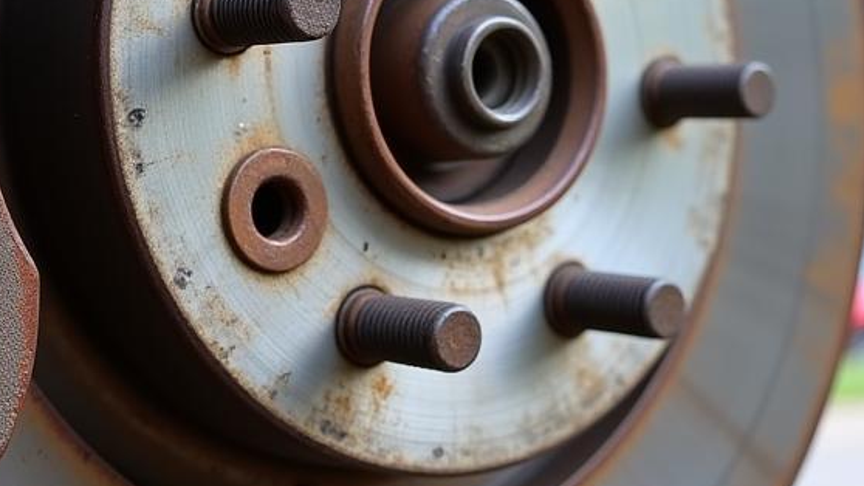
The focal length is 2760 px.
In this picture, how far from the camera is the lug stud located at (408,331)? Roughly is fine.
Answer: 60 cm
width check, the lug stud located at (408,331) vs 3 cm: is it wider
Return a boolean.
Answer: false
